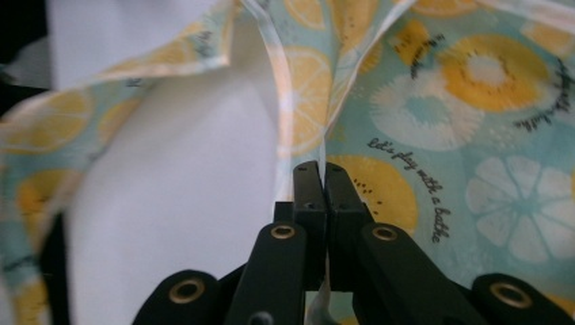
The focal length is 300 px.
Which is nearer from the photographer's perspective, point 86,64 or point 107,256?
point 107,256

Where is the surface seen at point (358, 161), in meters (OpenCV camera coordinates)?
(0.032, 0.000, 0.132)

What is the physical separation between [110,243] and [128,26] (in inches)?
6.80

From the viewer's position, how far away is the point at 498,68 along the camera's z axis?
0.145 metres

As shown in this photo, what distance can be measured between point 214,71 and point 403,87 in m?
0.105

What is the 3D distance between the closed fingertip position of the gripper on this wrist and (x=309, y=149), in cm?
1.4

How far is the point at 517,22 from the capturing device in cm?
13.6

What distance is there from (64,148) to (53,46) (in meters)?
0.136

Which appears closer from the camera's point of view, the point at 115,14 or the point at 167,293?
the point at 167,293

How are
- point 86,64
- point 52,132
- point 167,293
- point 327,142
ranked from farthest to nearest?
point 86,64, point 52,132, point 327,142, point 167,293

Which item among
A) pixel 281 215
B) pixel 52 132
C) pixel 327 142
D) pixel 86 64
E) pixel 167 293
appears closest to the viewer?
pixel 167 293

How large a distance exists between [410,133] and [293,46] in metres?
0.068

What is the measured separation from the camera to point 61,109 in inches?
6.54

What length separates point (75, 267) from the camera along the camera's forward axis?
0.488 ft

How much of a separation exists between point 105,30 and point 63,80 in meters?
0.052

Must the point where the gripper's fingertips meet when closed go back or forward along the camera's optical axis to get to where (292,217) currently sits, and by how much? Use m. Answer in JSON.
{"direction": "back", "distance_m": 0.034}

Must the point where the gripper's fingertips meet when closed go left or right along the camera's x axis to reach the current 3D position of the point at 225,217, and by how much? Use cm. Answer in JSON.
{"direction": "left", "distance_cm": 3.8}

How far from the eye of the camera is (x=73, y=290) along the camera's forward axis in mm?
145

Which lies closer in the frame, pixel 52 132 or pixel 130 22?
pixel 52 132

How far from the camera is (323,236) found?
2.98 inches

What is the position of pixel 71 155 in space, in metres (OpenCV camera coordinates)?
(-0.123, -0.004, 0.167)

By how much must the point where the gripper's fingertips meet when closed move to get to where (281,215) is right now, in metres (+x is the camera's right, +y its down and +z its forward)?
(-0.010, 0.009, -0.029)

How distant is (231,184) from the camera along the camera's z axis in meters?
0.146

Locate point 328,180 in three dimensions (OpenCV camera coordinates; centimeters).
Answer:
(1.3, 0.6, 9.1)

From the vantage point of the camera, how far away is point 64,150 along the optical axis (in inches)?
6.58

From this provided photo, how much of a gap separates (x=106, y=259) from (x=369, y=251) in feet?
0.458

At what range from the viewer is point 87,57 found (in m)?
0.226
